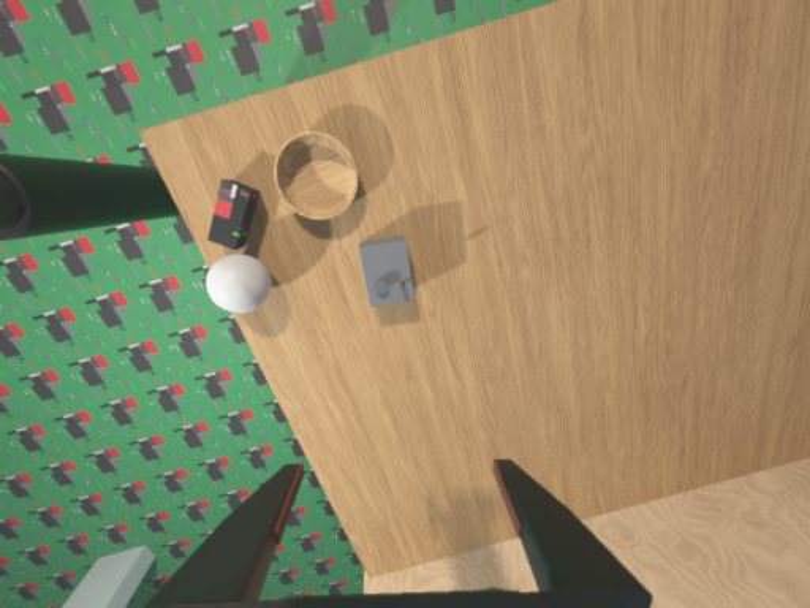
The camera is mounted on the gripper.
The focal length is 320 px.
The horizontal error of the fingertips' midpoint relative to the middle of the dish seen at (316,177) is 12.2 cm.
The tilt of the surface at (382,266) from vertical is 90 deg.
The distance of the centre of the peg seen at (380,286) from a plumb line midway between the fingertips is 1.7 cm.
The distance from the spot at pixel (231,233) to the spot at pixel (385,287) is 17.9 cm.
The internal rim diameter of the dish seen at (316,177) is 8.3 cm.
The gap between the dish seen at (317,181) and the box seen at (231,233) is 2.7 cm.
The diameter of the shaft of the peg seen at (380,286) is 1.6 cm.
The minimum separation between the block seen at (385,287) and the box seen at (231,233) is 12.6 cm.
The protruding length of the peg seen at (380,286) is 1.0 cm.
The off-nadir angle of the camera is 20 deg.
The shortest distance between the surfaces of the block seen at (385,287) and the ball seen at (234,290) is 10.9 cm.
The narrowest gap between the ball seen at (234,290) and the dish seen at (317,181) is 7.2 cm.
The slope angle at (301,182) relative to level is 1 deg.
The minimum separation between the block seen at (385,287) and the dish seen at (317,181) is 4.1 cm.
